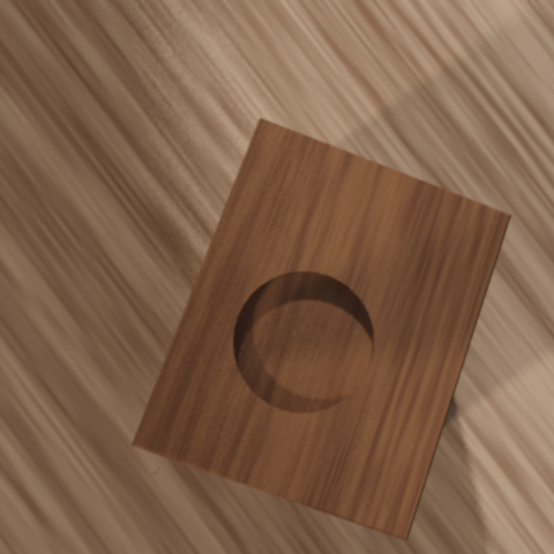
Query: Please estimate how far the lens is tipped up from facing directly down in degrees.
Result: 9
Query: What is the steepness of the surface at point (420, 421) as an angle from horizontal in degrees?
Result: 0
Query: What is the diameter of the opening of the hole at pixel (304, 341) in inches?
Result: 1.0
